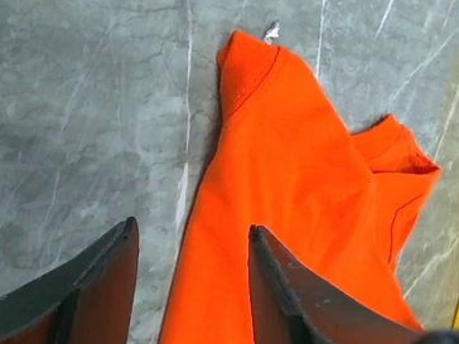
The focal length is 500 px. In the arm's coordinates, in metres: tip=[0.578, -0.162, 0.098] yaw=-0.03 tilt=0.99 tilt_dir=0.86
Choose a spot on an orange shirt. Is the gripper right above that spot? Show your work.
Orange shirt: at (341, 197)
Spot straight below the gripper: (69, 193)
Offset right in the picture ≈ 0.153 m
Offset up in the picture ≈ -0.017 m
Picture right, in the arm's axes = (cos(yaw), sin(yaw)) = (cos(-0.03), sin(-0.03)) = (1.000, -0.030)
Picture up, in the arm's axes = (-sin(yaw), cos(yaw)) = (0.030, 1.000)
Move = offset right × picture right + offset up × picture up = 0.153 × (1.000, -0.030) + (-0.017) × (0.030, 1.000) = (0.152, -0.022) m
New position = tip + move = (0.578, -0.162) + (0.152, -0.022) = (0.730, -0.184) m
Length of the move = √(0.152² + (-0.022)²) = 0.154 m
Lined up (within 0.02 m)? 0.154 ≥ 0.02, so no
